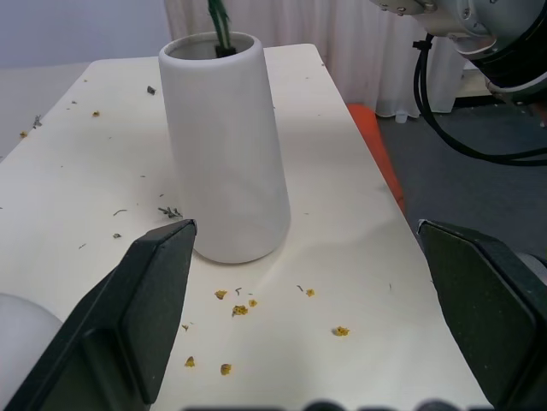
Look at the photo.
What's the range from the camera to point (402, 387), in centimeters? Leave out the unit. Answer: 17.5
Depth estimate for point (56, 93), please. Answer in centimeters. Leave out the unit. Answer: 50.3
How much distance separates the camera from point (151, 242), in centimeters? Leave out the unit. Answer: 7.7
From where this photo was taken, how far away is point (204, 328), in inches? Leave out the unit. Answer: 8.2
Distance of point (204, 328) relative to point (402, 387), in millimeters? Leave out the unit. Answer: 117
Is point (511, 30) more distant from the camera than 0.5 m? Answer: No.
